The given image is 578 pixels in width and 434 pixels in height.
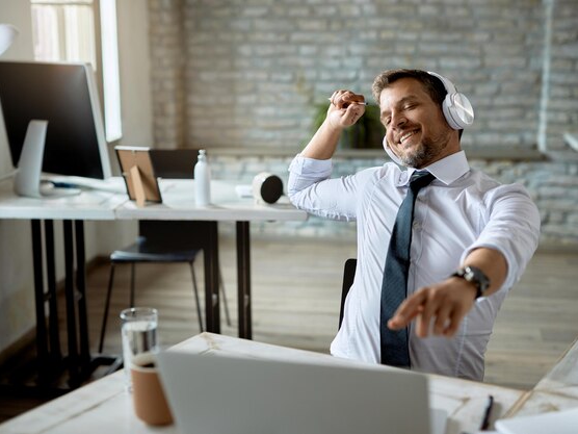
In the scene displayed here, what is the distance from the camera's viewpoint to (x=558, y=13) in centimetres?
557

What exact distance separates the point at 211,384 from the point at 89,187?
8.82 ft

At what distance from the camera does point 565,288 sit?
16.0ft

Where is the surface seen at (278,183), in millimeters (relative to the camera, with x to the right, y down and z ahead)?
(-42, -129, 3238)

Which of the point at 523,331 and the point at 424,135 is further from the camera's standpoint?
the point at 523,331

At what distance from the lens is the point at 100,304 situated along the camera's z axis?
457 cm

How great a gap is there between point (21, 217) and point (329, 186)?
145cm

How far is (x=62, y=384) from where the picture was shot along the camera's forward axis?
3.44 meters

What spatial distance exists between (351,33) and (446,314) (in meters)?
4.92

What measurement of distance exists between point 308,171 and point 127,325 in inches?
39.3

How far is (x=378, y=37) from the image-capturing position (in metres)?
5.93

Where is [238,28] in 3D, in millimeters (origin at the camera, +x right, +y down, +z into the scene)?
(-365, -1364, 6040)

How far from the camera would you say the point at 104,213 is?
3.21 metres

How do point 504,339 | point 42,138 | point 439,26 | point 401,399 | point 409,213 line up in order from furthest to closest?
point 439,26 → point 504,339 → point 42,138 → point 409,213 → point 401,399

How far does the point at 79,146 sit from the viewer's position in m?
3.34

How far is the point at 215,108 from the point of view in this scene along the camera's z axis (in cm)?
619

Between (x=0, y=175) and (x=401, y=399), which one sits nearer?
(x=401, y=399)

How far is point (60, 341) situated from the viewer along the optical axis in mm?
4017

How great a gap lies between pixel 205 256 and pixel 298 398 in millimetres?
2316

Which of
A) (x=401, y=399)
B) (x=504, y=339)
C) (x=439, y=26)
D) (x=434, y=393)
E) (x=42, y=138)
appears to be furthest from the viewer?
(x=439, y=26)

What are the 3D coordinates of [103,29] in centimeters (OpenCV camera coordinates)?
(-116, -117, 520)

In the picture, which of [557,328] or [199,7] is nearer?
[557,328]

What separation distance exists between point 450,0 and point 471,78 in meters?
0.56
